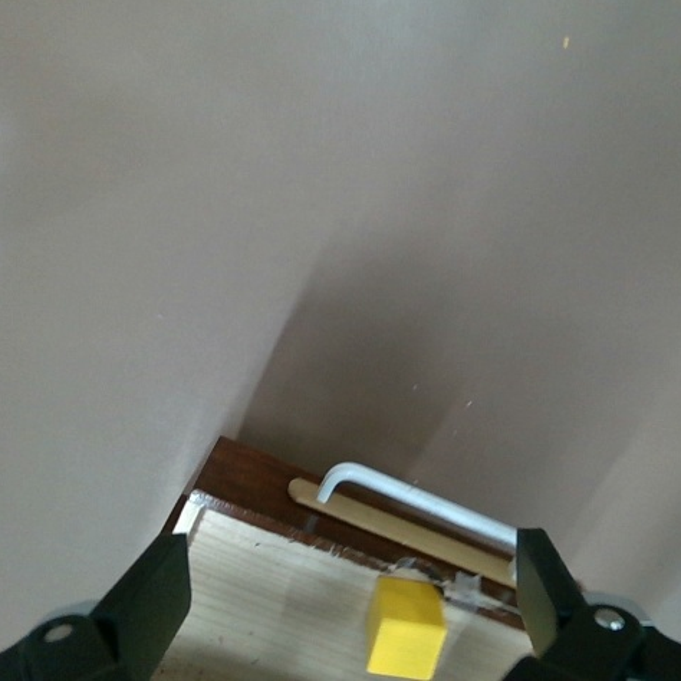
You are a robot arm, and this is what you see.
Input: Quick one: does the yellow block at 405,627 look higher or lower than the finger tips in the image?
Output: The yellow block at 405,627 is lower in the image.
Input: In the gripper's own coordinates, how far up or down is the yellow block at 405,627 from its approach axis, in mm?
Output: Shift 171 millimeters down.
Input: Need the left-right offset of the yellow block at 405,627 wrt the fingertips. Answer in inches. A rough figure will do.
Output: 1 inch right.
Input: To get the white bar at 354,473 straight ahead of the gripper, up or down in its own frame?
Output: You'd move down.
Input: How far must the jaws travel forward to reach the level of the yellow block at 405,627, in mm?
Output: Approx. 210 millimeters.
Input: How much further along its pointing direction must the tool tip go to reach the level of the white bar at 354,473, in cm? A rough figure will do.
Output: Approx. 21 centimeters.
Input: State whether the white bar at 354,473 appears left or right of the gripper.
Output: Left.
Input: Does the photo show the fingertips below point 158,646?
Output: No.
